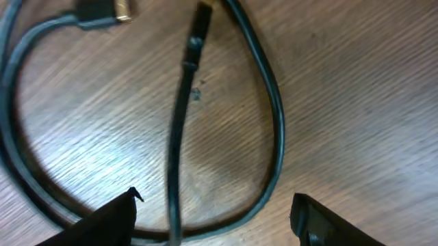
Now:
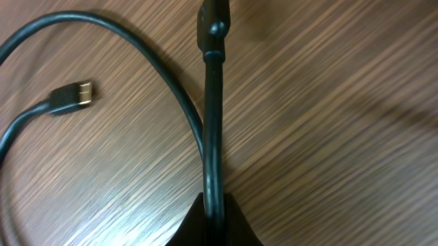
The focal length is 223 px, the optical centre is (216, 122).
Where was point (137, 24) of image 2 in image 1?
out of view
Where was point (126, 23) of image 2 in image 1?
out of view
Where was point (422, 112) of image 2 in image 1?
out of view
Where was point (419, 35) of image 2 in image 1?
out of view
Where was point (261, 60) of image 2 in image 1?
out of view
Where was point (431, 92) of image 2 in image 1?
out of view
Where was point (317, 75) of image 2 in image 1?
out of view
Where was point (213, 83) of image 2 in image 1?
moved
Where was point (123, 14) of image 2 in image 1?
out of view
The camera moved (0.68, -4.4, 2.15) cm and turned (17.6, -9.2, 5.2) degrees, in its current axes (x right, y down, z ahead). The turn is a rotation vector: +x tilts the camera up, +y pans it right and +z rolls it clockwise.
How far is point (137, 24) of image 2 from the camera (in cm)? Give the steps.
In image 1: out of view, so can't triangulate
Depth: about 12.4 cm
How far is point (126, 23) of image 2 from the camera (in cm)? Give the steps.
In image 1: out of view, so can't triangulate
Depth: about 12.6 cm
